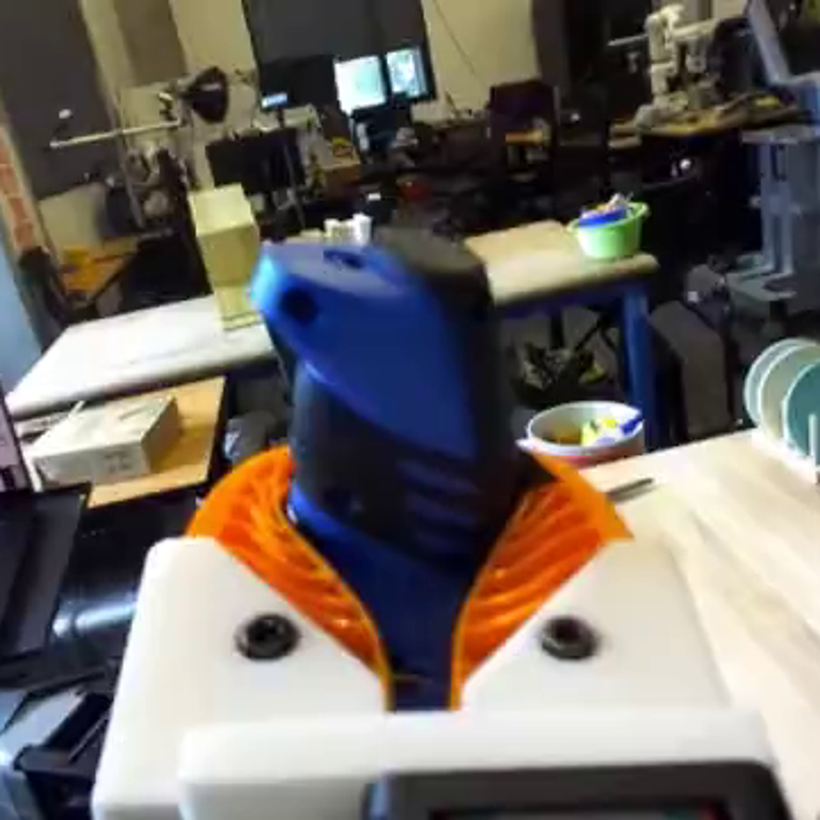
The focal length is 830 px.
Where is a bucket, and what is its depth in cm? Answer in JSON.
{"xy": [607, 231], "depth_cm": 187.9}
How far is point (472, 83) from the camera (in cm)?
455.5
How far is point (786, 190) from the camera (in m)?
2.188
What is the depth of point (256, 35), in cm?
429.2
